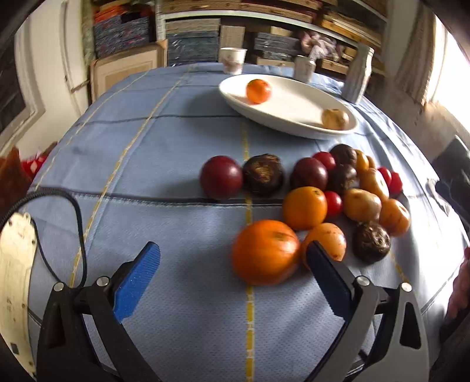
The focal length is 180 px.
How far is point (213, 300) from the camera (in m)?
0.109
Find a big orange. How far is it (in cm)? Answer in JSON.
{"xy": [265, 252], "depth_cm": 10.1}
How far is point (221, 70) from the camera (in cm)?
47.5
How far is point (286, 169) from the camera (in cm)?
19.9
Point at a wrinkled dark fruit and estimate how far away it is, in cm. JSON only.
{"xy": [263, 175], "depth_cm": 16.4}
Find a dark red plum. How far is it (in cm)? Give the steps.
Location: (221, 177)
Edge pixels: (221, 155), (221, 199)
Size in pixels = 199 - 155 = 44 px
Actual size: about 3.8 cm
Depth = focal length * actual size / size in pixels = 180 * 3.8 / 44 = 15.5 cm
